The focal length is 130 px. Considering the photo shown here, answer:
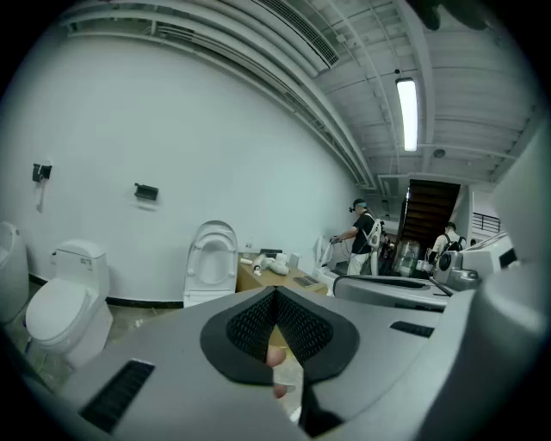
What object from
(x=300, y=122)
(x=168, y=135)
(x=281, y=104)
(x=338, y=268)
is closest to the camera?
(x=168, y=135)

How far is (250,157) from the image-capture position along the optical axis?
1239 mm

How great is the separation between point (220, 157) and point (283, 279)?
1.185 metres

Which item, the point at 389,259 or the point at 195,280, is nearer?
the point at 195,280

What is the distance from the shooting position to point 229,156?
111.1 centimetres

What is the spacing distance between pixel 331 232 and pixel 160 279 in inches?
104.34

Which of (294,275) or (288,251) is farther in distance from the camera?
(288,251)

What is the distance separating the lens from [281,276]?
101.5cm

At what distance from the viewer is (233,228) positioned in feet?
4.067

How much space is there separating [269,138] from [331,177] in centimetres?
142.8

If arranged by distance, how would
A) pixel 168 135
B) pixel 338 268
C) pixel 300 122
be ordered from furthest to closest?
pixel 338 268, pixel 300 122, pixel 168 135

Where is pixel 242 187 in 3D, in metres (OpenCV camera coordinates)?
(-0.322, -0.341, 1.241)

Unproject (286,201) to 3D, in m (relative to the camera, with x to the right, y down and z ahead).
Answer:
(0.143, -0.249, 1.613)

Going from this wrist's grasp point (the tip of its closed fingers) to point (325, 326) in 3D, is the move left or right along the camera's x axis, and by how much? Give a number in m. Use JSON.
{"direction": "right", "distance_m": 0.017}

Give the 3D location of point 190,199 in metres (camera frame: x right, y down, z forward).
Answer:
(-0.704, -0.187, 0.968)

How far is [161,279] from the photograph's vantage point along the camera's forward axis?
85.8 centimetres

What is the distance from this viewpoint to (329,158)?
2.144 metres

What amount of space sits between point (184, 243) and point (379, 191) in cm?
466.2

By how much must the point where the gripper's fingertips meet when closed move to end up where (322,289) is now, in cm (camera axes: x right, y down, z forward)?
(37.5, 49.6, 83.2)

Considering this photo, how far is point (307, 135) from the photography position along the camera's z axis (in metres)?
1.724

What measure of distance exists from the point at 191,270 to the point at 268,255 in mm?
749

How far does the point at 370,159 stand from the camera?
2264 millimetres

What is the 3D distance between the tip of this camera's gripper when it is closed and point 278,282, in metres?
0.866

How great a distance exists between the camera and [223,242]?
0.945 meters

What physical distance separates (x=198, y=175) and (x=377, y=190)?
437.2 centimetres

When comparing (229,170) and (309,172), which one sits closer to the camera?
(229,170)

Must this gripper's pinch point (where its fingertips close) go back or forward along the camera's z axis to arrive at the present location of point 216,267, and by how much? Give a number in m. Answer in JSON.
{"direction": "forward", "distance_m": 0.792}
